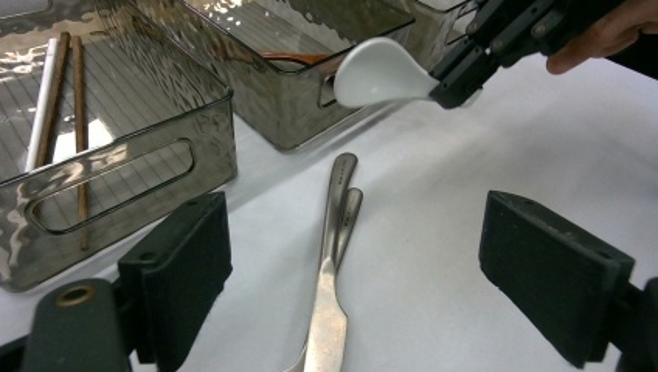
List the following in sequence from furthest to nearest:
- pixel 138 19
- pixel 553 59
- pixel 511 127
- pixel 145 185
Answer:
pixel 511 127
pixel 138 19
pixel 145 185
pixel 553 59

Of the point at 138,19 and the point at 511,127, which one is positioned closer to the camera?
the point at 138,19

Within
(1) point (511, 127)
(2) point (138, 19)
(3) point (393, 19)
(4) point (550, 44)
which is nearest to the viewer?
(4) point (550, 44)

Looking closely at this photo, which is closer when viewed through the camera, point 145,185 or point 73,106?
point 145,185

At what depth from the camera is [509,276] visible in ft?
0.28

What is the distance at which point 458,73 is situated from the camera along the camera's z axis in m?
0.21

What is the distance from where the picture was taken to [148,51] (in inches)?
11.34

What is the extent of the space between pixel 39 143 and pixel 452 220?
1.030 feet

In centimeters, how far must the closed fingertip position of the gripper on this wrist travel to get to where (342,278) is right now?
11.8

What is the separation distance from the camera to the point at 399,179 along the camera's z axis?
278 millimetres

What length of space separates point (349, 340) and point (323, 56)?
28.4cm

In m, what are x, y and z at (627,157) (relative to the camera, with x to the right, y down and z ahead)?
(0.303, -0.029, 0.336)

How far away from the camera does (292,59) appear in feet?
1.14

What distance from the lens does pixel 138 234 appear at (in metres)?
0.22

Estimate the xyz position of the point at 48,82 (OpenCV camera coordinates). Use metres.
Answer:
(-0.239, -0.088, 0.286)

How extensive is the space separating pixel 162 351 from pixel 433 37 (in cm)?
35.0

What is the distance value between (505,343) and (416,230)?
0.09 meters

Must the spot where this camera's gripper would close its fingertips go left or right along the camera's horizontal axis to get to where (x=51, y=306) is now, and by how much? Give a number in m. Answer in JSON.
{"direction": "left", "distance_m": 0.057}

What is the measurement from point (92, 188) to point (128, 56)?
0.17 meters

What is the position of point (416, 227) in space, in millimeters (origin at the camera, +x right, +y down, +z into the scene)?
(67, 31, 250)

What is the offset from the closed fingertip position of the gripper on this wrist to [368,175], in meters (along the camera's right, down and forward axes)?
(0.023, -0.015, 0.164)

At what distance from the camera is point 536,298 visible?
0.255 feet

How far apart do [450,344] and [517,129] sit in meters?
0.24

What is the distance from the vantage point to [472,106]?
0.36 m

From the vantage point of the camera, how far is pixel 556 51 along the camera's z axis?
191 mm

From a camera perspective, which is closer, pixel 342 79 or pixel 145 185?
pixel 342 79

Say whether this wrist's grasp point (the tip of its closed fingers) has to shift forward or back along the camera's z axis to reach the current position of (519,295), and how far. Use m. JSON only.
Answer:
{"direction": "back", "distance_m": 0.029}
